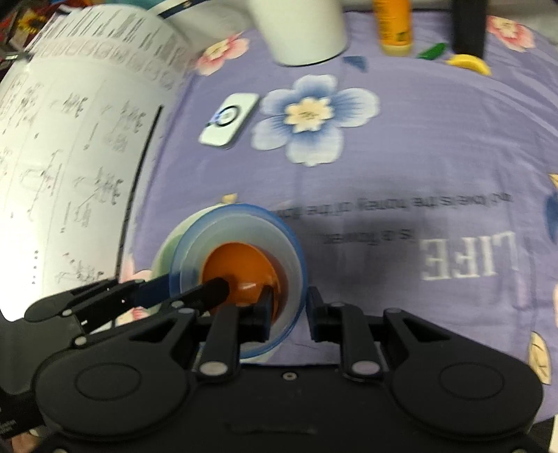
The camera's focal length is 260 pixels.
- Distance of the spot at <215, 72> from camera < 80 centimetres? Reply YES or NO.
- YES.
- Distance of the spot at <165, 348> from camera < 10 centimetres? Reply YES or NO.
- YES.
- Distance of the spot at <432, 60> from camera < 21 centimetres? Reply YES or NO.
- NO.
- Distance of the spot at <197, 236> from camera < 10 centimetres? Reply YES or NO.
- NO.
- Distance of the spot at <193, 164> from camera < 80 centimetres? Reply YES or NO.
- YES.
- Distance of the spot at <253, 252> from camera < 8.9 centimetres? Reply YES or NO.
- NO.
